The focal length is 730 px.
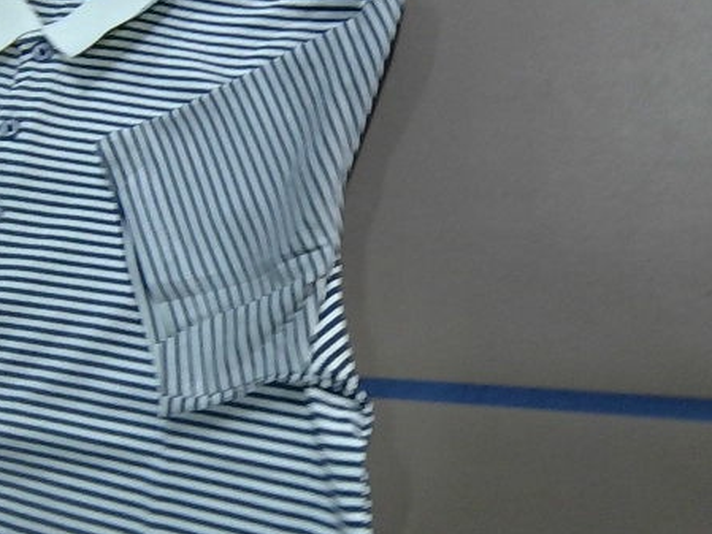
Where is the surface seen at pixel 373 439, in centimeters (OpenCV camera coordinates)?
(0.8, 7.9, 33.4)

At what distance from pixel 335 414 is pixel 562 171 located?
15.5cm

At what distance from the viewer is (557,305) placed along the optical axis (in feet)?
1.08

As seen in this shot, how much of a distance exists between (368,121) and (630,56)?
0.13m

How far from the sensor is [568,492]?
0.31m

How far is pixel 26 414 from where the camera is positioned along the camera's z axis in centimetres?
37.4

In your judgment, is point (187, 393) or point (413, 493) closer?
point (413, 493)

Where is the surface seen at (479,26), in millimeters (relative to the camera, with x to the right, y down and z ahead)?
(63, -123, 375)

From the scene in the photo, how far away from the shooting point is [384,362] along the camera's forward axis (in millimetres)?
342

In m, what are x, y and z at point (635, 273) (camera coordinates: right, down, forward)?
(0.126, 0.003, 0.324)

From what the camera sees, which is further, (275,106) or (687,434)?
(275,106)

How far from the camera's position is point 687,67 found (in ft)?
1.12

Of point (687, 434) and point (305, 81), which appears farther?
point (305, 81)

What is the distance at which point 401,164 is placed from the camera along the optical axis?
1.201 ft

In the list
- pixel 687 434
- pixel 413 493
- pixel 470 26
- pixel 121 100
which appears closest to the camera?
pixel 687 434

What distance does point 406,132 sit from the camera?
37.0cm

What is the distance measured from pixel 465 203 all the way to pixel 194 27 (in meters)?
0.19

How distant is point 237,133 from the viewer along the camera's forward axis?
0.39 m

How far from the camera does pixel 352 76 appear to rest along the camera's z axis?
14.74 inches

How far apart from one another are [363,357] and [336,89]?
0.14 m

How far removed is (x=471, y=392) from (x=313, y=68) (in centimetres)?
18.5

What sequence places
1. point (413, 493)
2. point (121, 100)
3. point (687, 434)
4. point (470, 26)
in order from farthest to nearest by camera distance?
point (121, 100) → point (470, 26) → point (413, 493) → point (687, 434)

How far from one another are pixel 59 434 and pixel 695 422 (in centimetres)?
29.5
